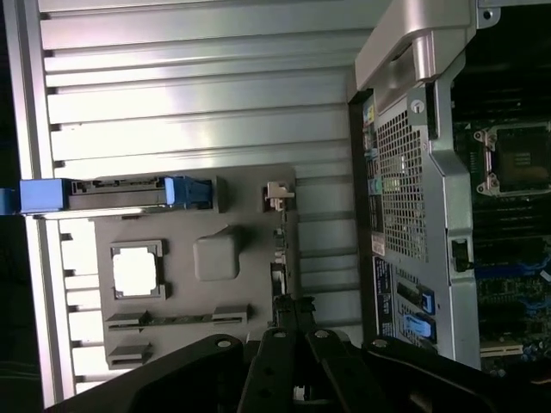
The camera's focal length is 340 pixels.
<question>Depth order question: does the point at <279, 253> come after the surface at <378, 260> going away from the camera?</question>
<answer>No</answer>
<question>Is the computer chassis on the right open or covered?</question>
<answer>Open</answer>
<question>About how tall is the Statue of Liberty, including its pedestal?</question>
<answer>About 93 metres</answer>
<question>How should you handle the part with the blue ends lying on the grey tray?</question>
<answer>Grip it gently by its sides and lift it straight up without twisting it.</answer>
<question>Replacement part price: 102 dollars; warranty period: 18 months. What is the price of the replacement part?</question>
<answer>The replacement part costs 102 dollars.</answer>
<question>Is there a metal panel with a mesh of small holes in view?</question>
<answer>Yes, there is a perforated metal panel on the right.</answer>
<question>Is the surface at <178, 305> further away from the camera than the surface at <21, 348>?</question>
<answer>No</answer>
